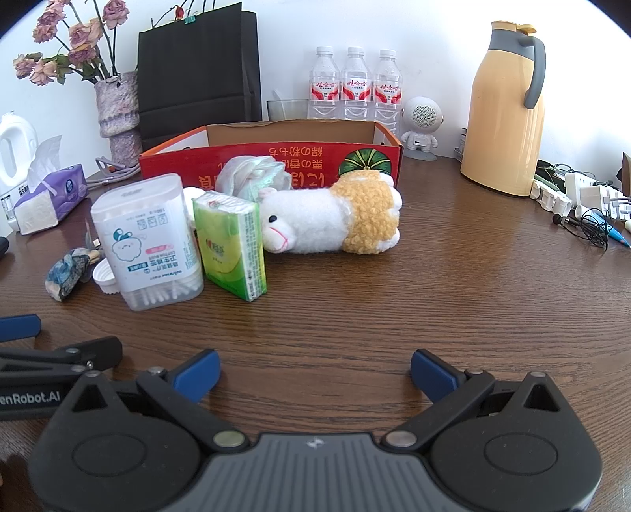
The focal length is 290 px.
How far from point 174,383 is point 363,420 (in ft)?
0.293

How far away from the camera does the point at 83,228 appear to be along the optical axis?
12.23 inches

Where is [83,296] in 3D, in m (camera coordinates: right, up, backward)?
(-0.208, -0.011, -0.200)

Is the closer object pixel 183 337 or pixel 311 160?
pixel 183 337

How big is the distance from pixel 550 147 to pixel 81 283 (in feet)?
3.110

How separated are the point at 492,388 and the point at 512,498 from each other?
0.050 meters

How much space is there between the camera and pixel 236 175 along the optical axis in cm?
26.0

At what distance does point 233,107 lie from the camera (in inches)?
18.41

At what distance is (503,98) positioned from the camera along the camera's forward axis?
0.321m

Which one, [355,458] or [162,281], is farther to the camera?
[162,281]

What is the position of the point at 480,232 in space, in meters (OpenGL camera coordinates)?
(0.184, 0.058, -0.289)

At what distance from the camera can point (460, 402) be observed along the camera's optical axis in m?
0.069

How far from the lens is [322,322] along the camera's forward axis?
185 millimetres

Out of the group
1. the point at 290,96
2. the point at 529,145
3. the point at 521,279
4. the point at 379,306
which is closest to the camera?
the point at 379,306

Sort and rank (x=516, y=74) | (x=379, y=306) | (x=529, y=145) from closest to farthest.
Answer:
(x=379, y=306)
(x=516, y=74)
(x=529, y=145)

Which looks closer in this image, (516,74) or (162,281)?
(162,281)

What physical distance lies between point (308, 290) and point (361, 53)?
0.531 meters

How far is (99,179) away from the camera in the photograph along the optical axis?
0.525 m

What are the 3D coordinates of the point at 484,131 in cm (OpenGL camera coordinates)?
(27.6, 25.1, -37.9)

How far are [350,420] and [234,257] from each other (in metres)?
0.116

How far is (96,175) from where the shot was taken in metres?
0.564

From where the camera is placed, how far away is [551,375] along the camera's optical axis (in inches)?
5.54

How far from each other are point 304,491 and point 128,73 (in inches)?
30.22
